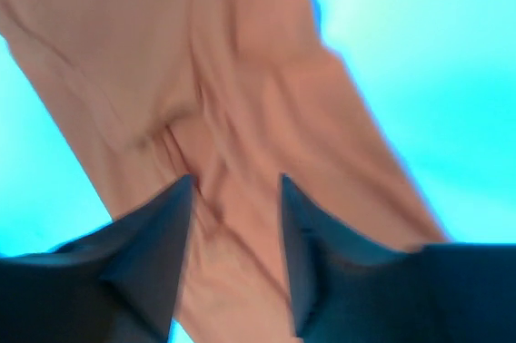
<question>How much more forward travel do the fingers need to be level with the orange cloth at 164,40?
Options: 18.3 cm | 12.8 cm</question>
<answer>12.8 cm</answer>
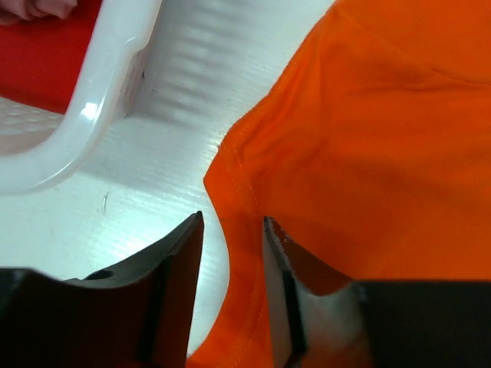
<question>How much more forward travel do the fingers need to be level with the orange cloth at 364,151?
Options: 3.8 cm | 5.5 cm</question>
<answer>5.5 cm</answer>
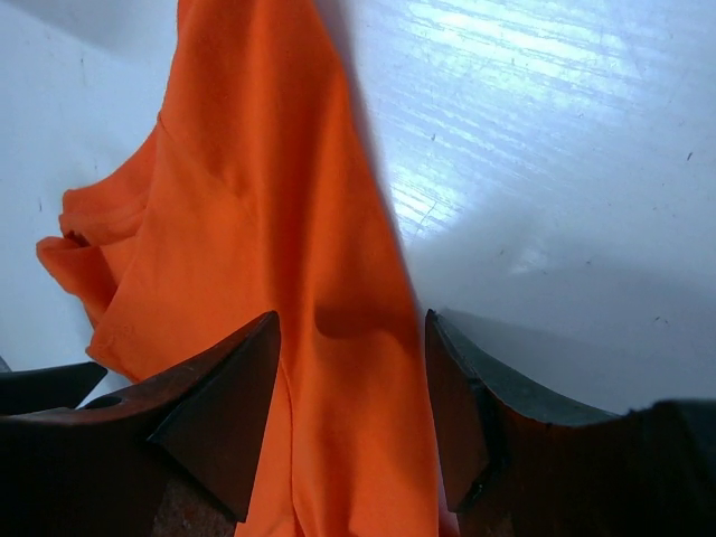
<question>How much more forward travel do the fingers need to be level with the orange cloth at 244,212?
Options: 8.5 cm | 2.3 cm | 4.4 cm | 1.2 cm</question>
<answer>4.4 cm</answer>
